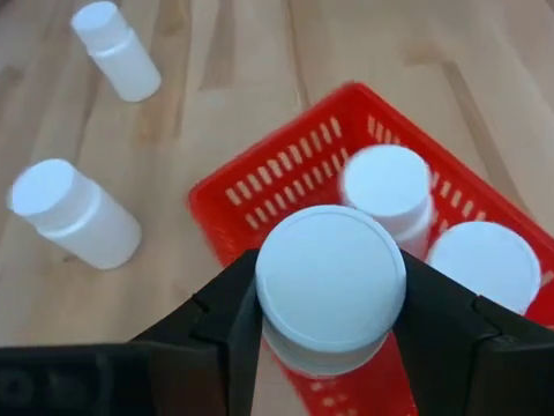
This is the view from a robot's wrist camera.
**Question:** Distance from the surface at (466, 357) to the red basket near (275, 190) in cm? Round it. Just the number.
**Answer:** 17

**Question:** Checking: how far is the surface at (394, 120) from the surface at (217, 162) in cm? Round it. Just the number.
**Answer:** 13

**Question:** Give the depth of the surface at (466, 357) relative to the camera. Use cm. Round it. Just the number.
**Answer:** 6

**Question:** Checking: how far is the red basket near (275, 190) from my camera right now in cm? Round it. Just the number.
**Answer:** 22

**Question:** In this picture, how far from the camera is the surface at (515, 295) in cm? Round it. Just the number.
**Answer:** 12

